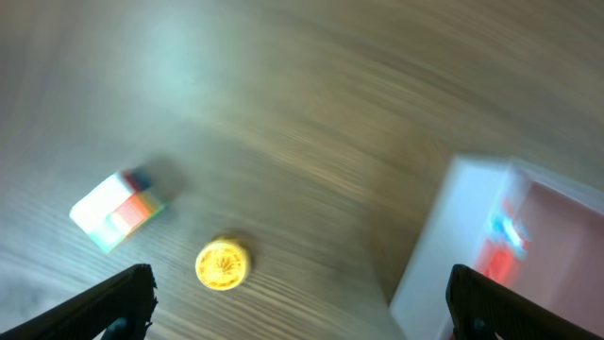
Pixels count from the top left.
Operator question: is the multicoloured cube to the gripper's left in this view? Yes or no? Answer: yes
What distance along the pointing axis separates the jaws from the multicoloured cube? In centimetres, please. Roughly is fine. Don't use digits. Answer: sixteen centimetres
